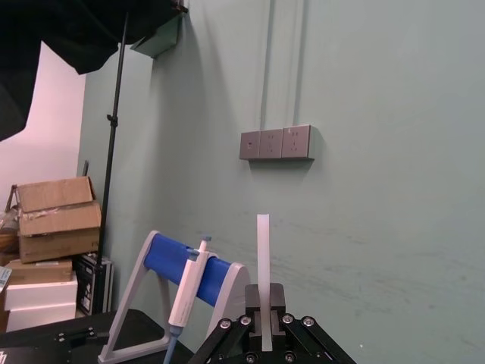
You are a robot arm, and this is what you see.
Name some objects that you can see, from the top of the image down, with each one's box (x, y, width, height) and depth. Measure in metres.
1. black cloth: [0, 0, 178, 140]; 1.084 m
2. black metal pole: [92, 13, 37, 300]; 1.351 m
3. wall power socket: [239, 125, 78, 36]; 0.801 m
4. cardboard box: [15, 177, 86, 86]; 1.639 m
5. white pipette: [164, 237, 51, 127]; 0.470 m
6. cardboard box: [6, 259, 66, 26]; 1.530 m
7. white box: [5, 273, 72, 38]; 1.450 m
8. white box: [6, 302, 70, 30]; 1.440 m
9. black cloth: [0, 309, 193, 55]; 0.760 m

